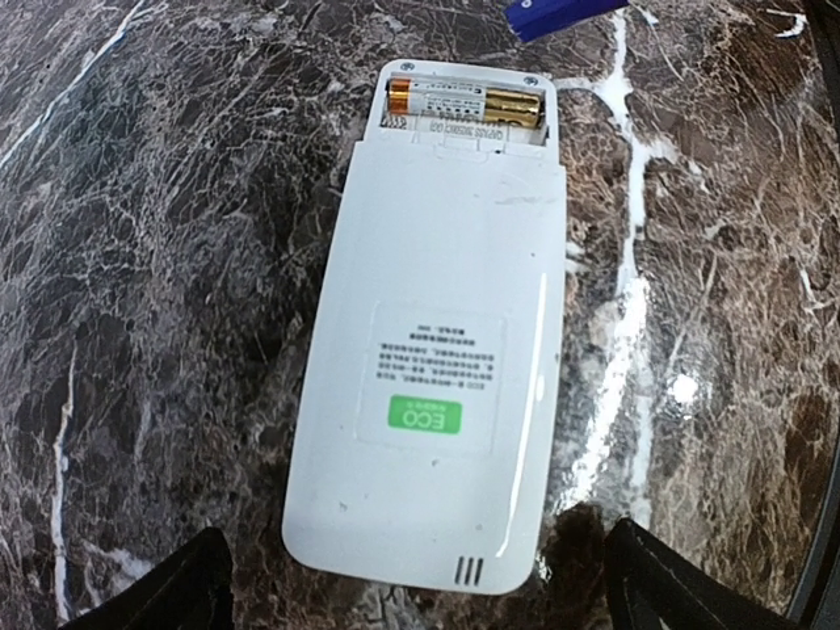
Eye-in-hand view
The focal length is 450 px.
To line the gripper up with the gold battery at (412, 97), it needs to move 0.2 cm left.
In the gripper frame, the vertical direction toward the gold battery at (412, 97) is up.
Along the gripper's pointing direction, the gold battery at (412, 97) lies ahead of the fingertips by 6.7 cm.
